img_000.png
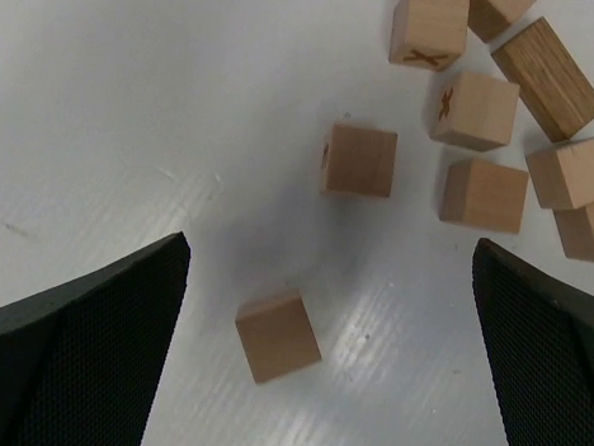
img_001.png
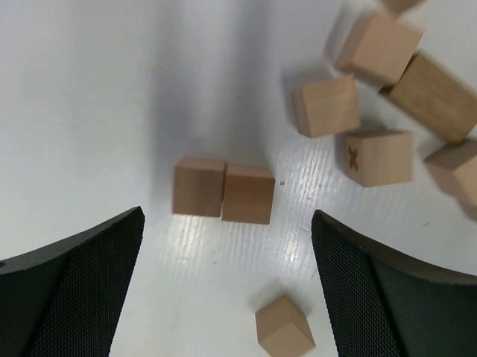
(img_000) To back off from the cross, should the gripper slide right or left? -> Left
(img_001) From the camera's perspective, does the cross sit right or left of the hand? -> Right
